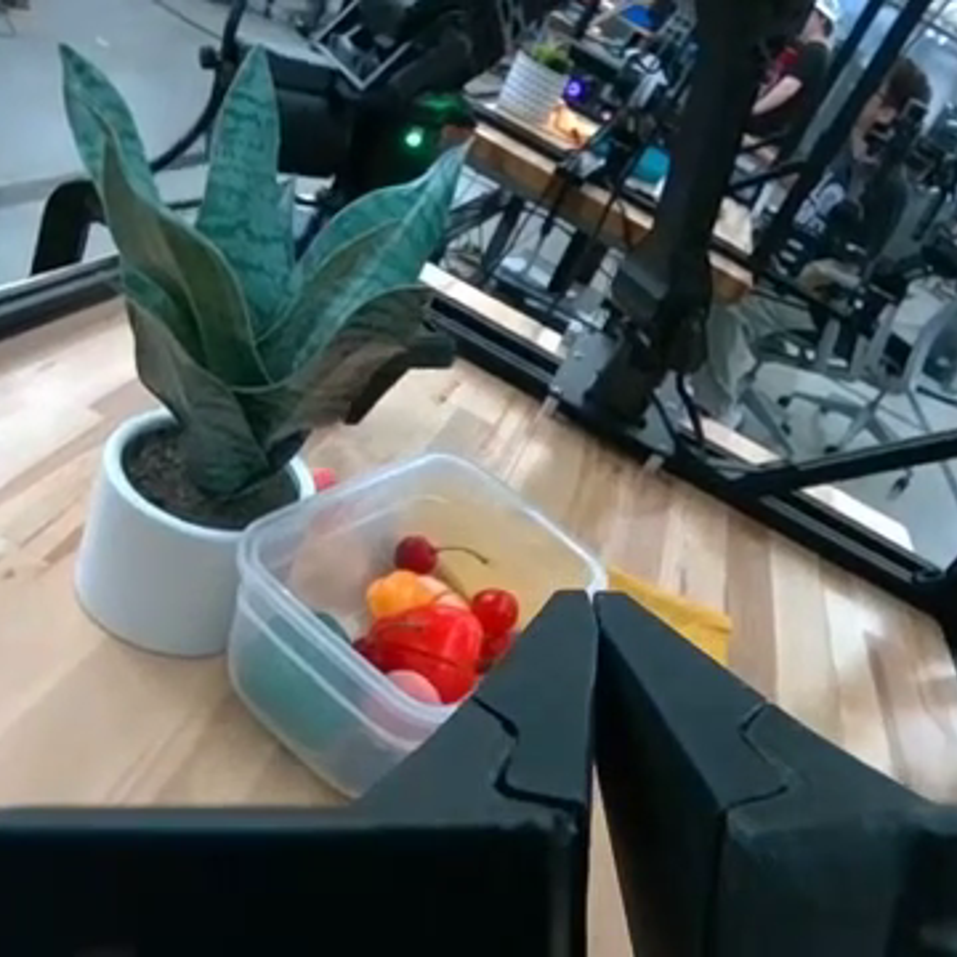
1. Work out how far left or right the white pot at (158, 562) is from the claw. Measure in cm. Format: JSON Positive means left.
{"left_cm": 17}
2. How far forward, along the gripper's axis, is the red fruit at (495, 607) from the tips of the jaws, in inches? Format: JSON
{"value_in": 12}
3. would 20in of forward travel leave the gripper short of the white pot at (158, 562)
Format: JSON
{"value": false}
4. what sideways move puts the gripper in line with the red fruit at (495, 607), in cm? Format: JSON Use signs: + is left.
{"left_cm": 3}
